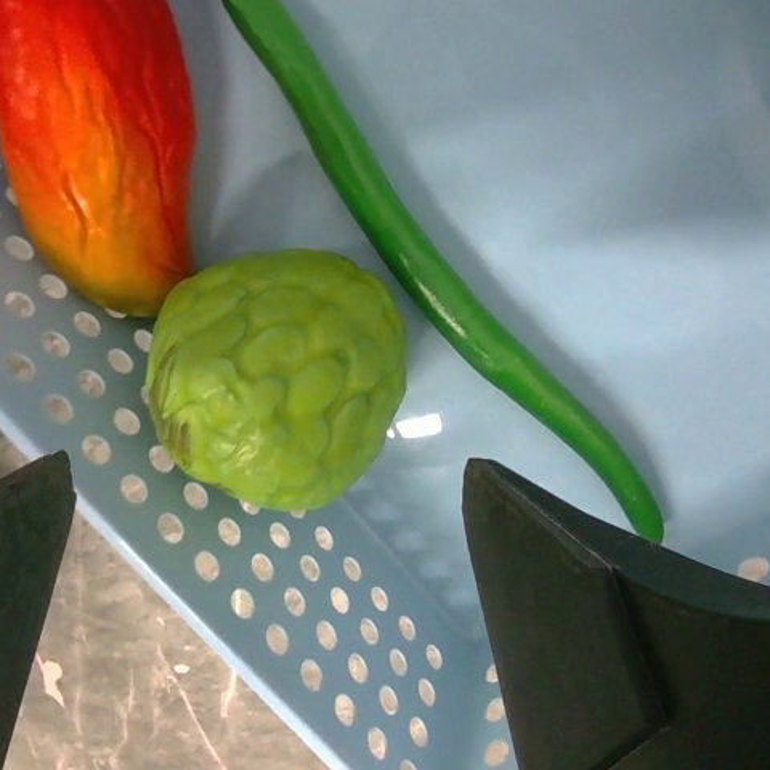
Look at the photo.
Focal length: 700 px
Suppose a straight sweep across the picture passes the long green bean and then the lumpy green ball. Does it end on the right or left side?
Left
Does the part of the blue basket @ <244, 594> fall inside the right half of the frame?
No
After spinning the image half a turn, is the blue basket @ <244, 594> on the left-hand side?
No
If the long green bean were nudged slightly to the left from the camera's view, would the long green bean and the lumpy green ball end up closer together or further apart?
Closer together
